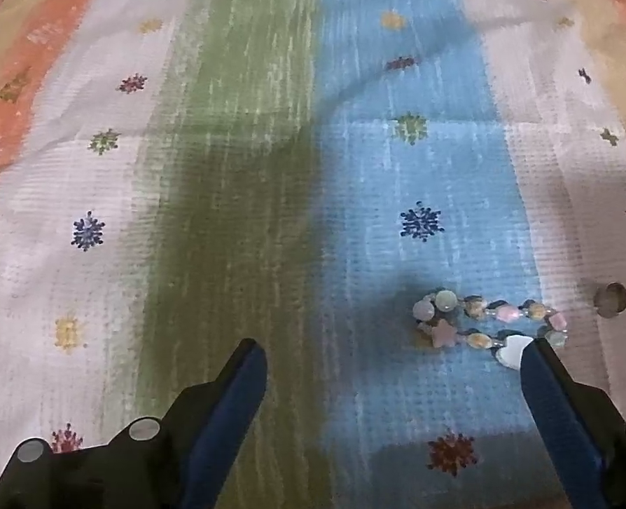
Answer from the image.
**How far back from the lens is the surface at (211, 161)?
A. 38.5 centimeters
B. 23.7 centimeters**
B

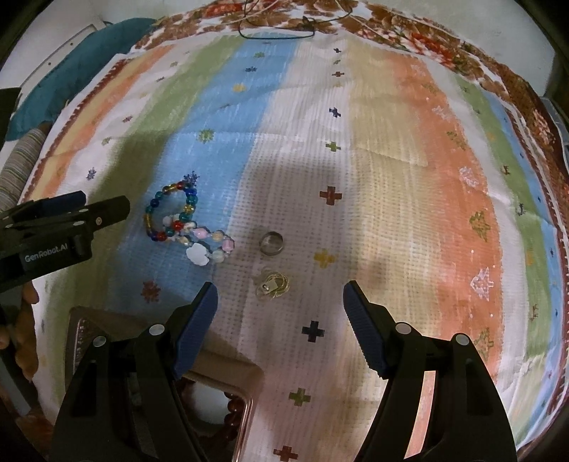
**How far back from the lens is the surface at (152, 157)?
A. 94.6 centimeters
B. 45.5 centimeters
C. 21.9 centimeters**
C

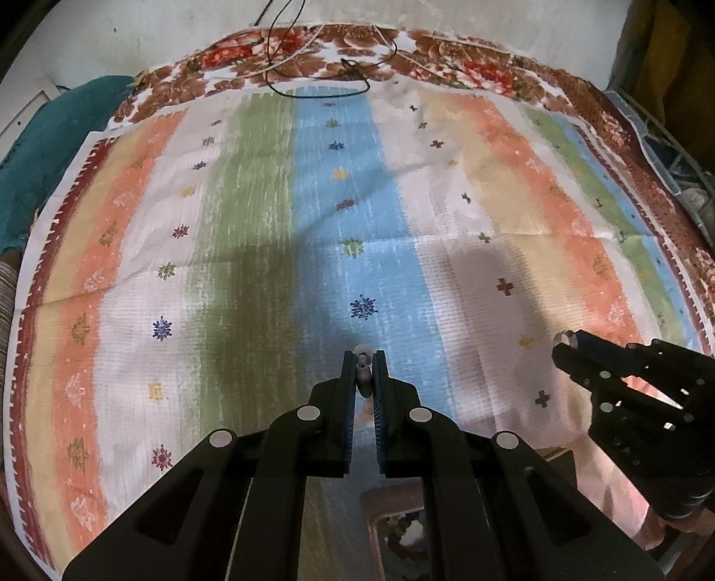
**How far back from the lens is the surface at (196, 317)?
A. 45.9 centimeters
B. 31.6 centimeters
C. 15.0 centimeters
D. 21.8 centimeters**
D

